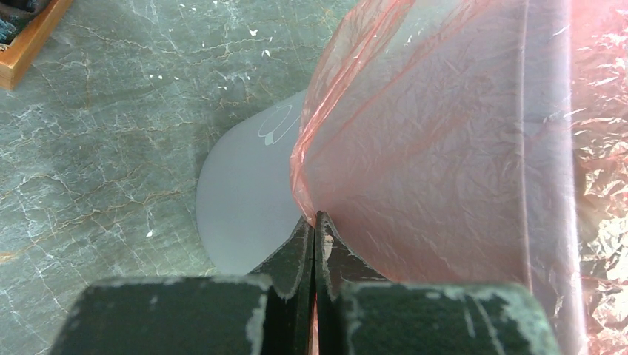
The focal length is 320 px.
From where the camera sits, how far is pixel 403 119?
0.351 feet

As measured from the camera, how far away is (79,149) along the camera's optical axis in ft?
0.75

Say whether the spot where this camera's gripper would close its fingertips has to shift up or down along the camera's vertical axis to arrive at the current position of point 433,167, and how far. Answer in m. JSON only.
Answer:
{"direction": "up", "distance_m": 0.022}

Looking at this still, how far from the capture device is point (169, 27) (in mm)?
277

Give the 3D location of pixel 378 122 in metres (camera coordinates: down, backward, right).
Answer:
(-0.020, -0.113, 0.021)

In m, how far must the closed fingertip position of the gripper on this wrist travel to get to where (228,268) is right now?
0.15

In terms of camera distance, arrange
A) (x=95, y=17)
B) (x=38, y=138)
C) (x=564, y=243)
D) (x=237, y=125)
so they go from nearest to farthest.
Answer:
(x=564, y=243)
(x=38, y=138)
(x=95, y=17)
(x=237, y=125)

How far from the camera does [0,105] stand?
201 millimetres

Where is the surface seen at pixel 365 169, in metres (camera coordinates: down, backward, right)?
(-0.003, -0.114, 0.016)

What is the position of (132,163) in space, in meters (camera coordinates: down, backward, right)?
(-0.012, -0.252, -0.148)

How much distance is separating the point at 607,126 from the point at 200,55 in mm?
300

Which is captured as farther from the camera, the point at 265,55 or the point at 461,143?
the point at 265,55

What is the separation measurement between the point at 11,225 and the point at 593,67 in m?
0.30

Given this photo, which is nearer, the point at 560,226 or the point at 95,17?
the point at 560,226

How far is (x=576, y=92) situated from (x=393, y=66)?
0.178ft

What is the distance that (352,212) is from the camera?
0.383 feet

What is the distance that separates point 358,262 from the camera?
0.09 meters

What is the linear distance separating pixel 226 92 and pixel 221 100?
1.1 cm

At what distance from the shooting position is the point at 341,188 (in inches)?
4.77

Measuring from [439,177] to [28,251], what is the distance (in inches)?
10.04

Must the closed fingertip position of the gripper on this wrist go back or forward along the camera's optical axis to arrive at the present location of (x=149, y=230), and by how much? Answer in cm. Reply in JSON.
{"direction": "forward", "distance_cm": 10.8}

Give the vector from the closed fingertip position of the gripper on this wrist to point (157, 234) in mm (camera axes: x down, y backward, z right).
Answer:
(28, -112, -131)

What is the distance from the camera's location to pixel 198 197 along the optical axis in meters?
0.28

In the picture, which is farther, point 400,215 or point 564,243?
point 400,215

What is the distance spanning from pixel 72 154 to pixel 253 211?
0.14 meters

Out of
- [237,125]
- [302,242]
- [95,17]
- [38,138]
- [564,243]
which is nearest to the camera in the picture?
[564,243]

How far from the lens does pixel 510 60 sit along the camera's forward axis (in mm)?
90
